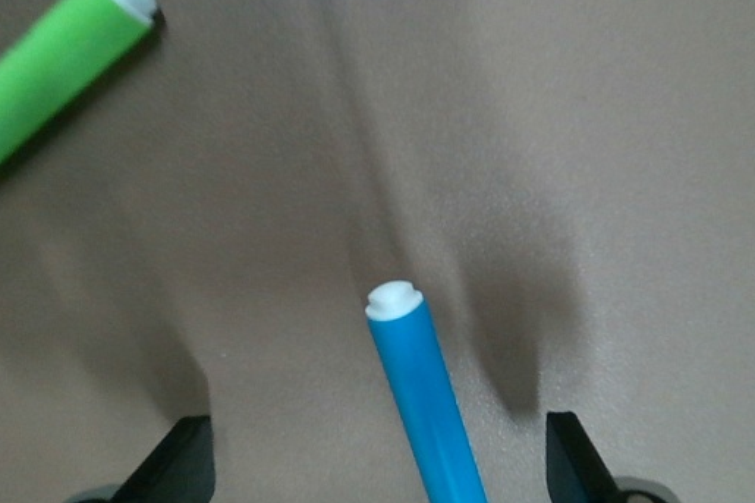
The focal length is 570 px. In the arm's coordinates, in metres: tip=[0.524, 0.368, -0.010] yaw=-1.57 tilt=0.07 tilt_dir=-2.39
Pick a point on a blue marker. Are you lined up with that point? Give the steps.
Blue marker: pixel (427, 430)
Going straight down, the gripper lands at: (379, 424)
Gap right in the picture: about 0.013 m
Gap up in the picture: about 0.010 m
Picture right, in the arm's axes = (cos(yaw), sin(yaw)) = (cos(-1.57), sin(-1.57)) = (0.001, -1.000)
Picture up, in the arm's axes = (-sin(yaw), cos(yaw)) = (1.000, 0.001)
Move = gap right * picture right + gap up * picture up = 0.013 * (0.001, -1.000) + 0.010 * (1.000, 0.001) = (0.010, -0.013) m
New position = tip + move = (0.524, 0.368) + (0.010, -0.013) = (0.534, 0.355) m
Length of the move = sqrt(0.010^2 + (-0.013)^2) = 0.016 m
Lined up (within 0.02 m)? 0.016 < 0.02, so yes
